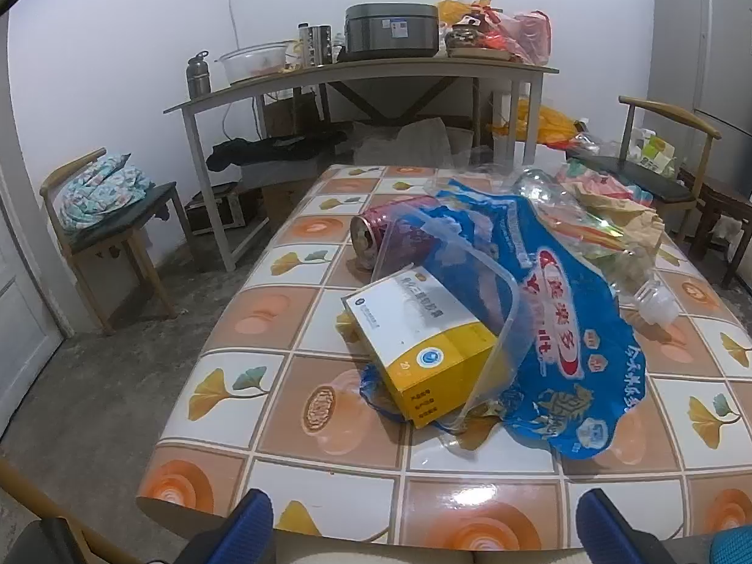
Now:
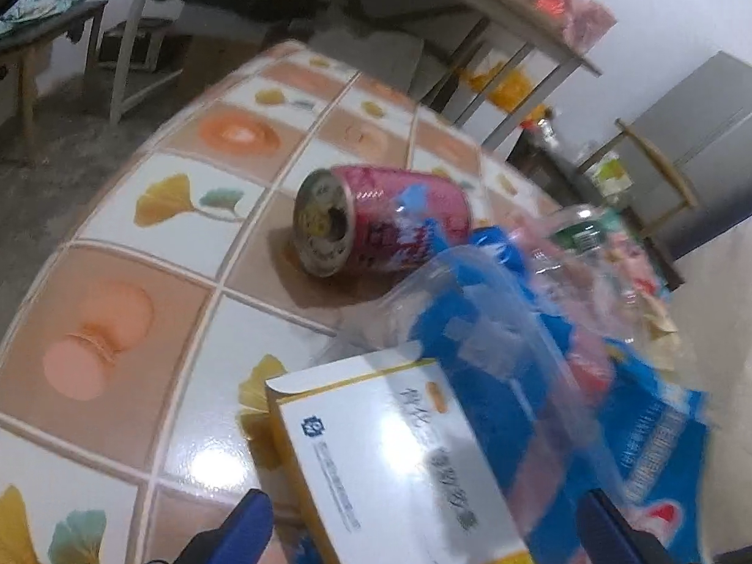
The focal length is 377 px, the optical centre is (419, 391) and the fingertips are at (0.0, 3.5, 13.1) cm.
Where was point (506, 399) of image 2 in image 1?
[465, 272]
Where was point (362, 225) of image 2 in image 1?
[377, 232]
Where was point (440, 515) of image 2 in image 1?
[420, 314]
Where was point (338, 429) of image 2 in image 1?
[371, 299]
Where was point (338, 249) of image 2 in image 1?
[373, 248]
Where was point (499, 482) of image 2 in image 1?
[462, 302]
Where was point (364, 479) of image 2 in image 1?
[382, 311]
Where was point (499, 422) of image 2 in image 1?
[462, 282]
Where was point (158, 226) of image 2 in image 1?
[285, 273]
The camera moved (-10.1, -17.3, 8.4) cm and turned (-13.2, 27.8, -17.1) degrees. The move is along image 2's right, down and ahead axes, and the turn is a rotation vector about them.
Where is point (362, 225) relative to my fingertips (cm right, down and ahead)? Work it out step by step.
In image 1: (377, 232)
Lens distortion: too large to triangulate
Estimated depth ≈ 16.7 cm
Right of the camera ≈ -2.7 cm
Down from the camera ≈ -8.0 cm
From the fingertips = (right, down, depth) - fingertips = (-2.7, -8.0, 16.7) - (0.0, 3.5, 13.1) = (-2.7, -11.5, 3.6) cm
Between the fingers? no
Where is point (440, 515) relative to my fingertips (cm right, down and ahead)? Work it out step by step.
In image 1: (420, 314)
Lens distortion: small
Without the rotation = (420, 314) rotated by (13.2, -27.8, 17.1) degrees = (260, 175)
Disparity in y = 175 - 515 = -340 px
Pixels from centre = 175 - 391 = -216 px
Depth = (focal length * move down - pixels from centre * move ahead) / disparity = (377 * (-17.3) - (-216) * 8.4) / (-340) = (-6522.1 - (-1814.4)) / (-340) = -4707.7 / (-340) = 13.8 cm
Right of the camera ≈ 0.8 cm
Down from the camera ≈ 4.8 cm
From the fingertips = (right, down, depth) - fingertips = (0.8, 4.8, 13.8) - (0.0, 3.5, 13.1) = (0.8, 1.3, 0.7) cm
Between the fingers? maybe
